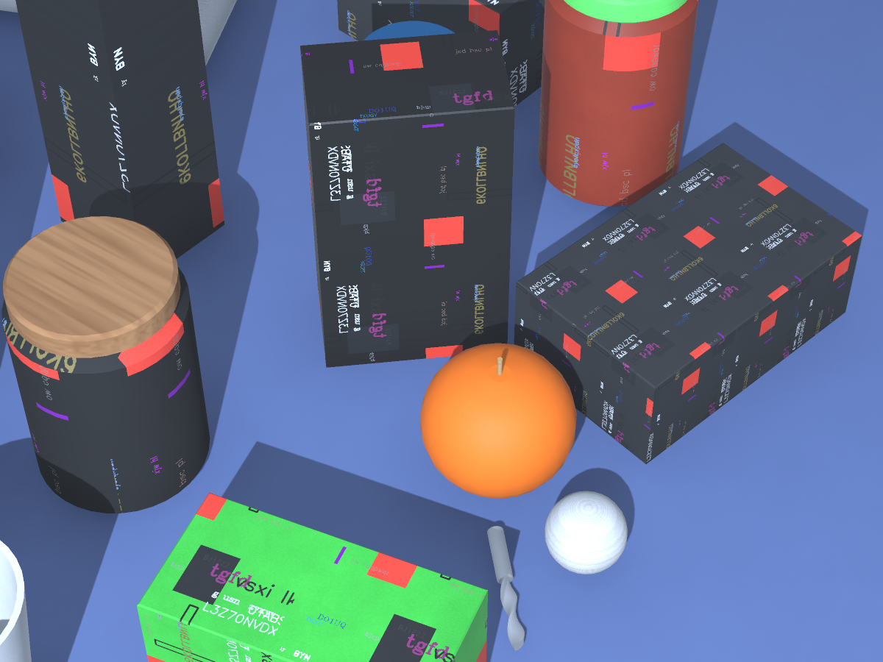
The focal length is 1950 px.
Q: depth of the ball at (586, 532)
(in mm)
A: 920 millimeters.
Q: What's the distance to the jar at (107, 363) from the camera position (mm)?
A: 889 millimeters.
Q: How much distance lies between the box at (686, 298) and the jar at (107, 363), point to point (mm)?
A: 295 millimeters.
Q: In this picture, how far from the camera is the surface at (113, 291) (mm)?
A: 895 millimeters.
Q: Estimate the real-world distance between the ball at (586, 532) and the surface at (113, 291). (in mm)
A: 247 millimeters.
Q: I'd like the distance from the camera to the box at (686, 298). (in mm)
A: 988 millimeters.
Q: Work out how far the surface at (158, 422) is from the surface at (400, 63). (in mm)
A: 207 millimeters.
